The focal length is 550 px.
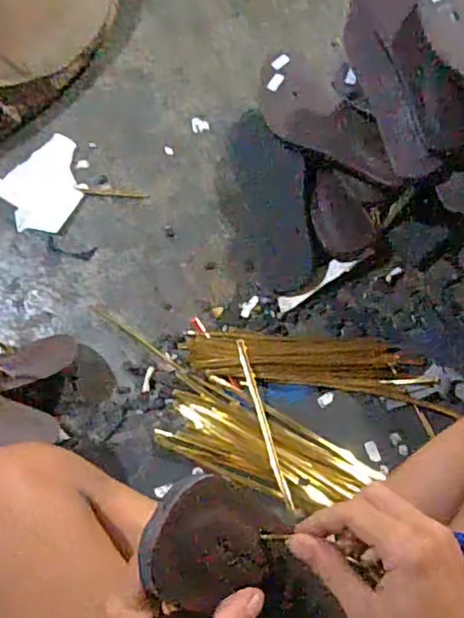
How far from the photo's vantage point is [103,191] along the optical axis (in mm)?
778

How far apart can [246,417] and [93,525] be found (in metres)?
0.23

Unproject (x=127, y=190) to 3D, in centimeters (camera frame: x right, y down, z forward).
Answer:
(-13.3, -15.1, 77.9)

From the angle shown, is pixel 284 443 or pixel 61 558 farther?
pixel 284 443

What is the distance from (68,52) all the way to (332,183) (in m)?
0.42

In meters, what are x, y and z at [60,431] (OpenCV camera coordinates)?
(-0.191, 0.140, 0.637)

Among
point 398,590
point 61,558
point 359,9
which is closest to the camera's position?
point 398,590

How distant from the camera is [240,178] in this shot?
0.76 m

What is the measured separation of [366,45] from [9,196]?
1.581 ft

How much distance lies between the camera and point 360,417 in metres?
0.61

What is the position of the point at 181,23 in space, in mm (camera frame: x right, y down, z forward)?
(-71, -433, 937)

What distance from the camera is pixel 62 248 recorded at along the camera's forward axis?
750 mm

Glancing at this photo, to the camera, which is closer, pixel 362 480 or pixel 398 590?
pixel 398 590

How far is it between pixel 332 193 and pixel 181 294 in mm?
229

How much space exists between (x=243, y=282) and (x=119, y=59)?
16.50 inches

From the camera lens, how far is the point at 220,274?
2.379 feet

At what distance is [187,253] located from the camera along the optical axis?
741 mm

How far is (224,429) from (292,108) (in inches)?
15.94

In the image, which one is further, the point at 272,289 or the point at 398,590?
the point at 272,289

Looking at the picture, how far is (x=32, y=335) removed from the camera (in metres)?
0.71

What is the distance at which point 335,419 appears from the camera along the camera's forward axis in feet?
2.00

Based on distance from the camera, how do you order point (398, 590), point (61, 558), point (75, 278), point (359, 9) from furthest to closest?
point (75, 278)
point (359, 9)
point (61, 558)
point (398, 590)

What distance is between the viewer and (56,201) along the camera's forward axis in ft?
2.54
